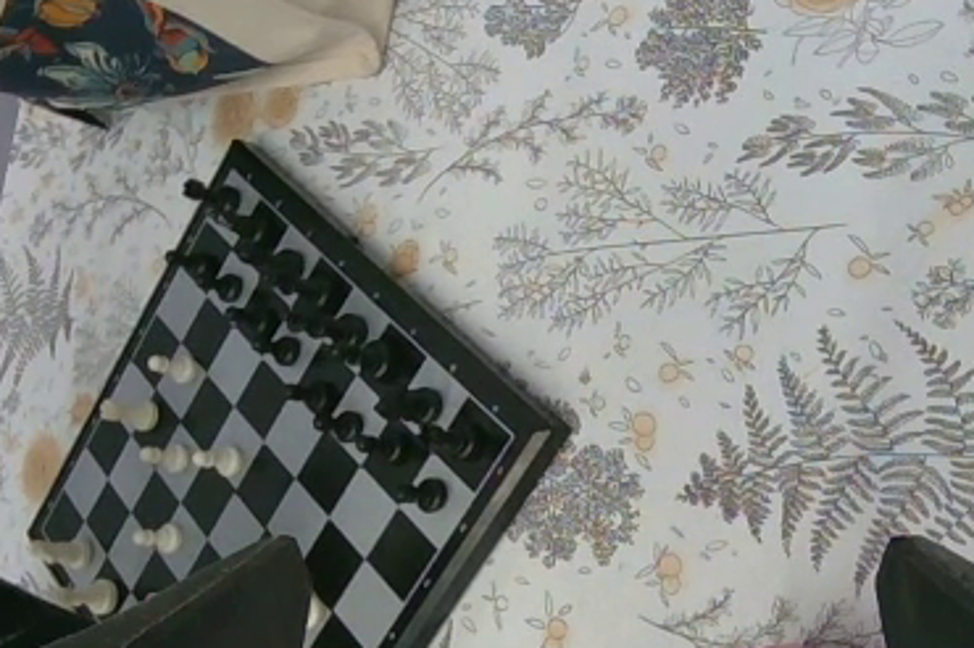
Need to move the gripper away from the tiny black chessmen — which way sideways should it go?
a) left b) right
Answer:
b
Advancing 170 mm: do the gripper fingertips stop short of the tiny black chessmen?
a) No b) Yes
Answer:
b
